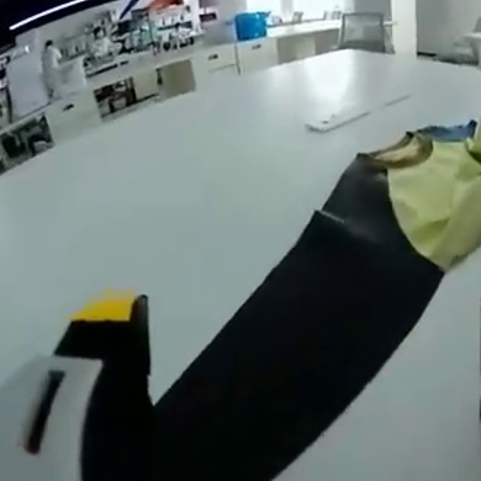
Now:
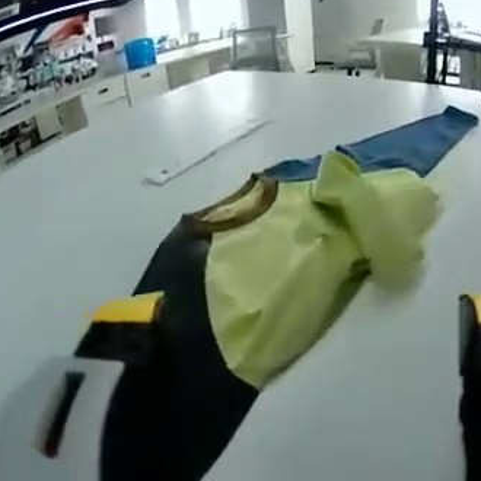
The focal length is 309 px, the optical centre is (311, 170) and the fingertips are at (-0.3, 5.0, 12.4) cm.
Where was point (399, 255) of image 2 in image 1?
out of view
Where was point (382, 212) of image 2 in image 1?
out of view
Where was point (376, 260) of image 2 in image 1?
out of view
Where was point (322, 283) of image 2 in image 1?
out of view
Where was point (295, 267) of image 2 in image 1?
[463, 193]
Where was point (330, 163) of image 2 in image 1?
out of view
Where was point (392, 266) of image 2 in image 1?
out of view
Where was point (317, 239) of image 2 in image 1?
[477, 177]
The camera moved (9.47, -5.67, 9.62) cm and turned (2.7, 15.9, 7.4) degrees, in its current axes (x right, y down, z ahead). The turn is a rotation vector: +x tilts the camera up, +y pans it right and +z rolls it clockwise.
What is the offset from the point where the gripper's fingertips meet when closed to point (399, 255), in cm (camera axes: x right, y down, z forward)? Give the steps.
In image 1: out of view, so can't triangulate
Depth ≈ 24.4 cm
Right of the camera ≈ 7.3 cm
Down from the camera ≈ 7.1 cm
From the fingertips = (right, down, depth) − fingertips = (7.3, 7.1, 24.4) − (-0.3, 5.0, 12.4) = (7.6, 2.1, 12.0) cm
Between the fingers? no
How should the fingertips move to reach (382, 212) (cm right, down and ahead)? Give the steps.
In image 1: out of view, so can't triangulate
Depth ≈ 26.3 cm
Right of the camera ≈ 6.2 cm
Down from the camera ≈ 3.6 cm
From the fingertips = (right, down, depth) − fingertips = (6.2, 3.6, 26.3) − (-0.3, 5.0, 12.4) = (6.5, -1.4, 13.9) cm
Between the fingers? no
